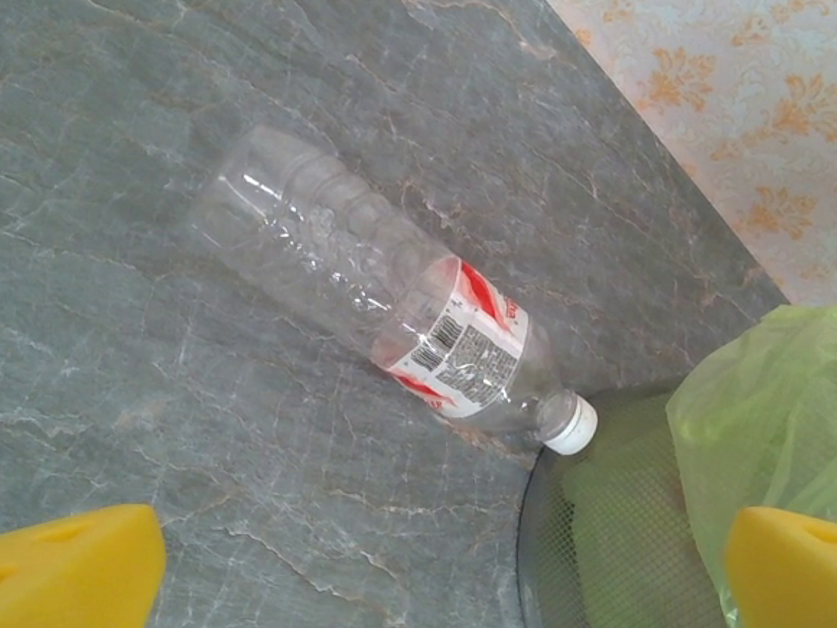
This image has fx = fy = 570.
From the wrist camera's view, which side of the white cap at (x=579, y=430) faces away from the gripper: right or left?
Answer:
right
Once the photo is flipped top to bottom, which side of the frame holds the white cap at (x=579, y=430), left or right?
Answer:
right
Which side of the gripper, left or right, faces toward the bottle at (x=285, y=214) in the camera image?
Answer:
left
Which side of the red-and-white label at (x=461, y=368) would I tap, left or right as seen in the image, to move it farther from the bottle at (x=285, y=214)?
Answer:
left
